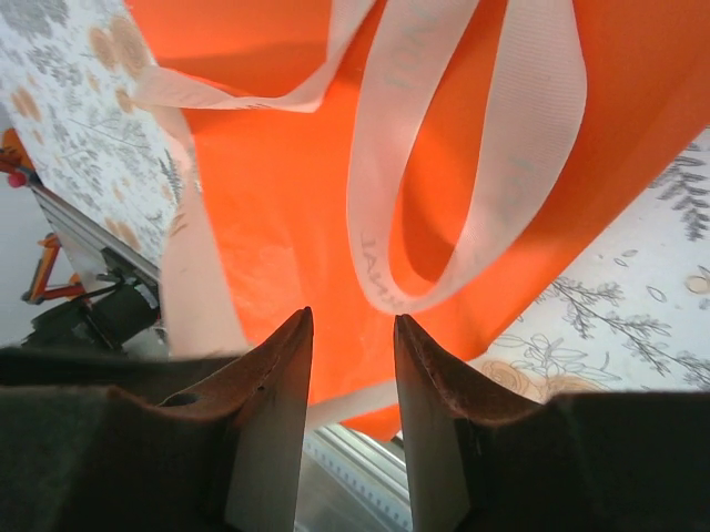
Tell me how far into the scene the cream ribbon at (519,166) sits, measured from the camera. Answer in a sentence.
Its depth is about 6.4 in.

How far would I have to move to get from the orange paper at (277,166) to the cream ribbon at (519,166) in a straight line? Tell me briefly.
About 5.3 in, straight-line.

Would you say the spot at pixel (509,249) is behind the orange paper at (277,166), depth-wise, from the camera's view? (yes/no)
no

Estimate the distance between the camera and the spot at pixel (414,261). Tell me briefly.
About 8.4 in from the camera.

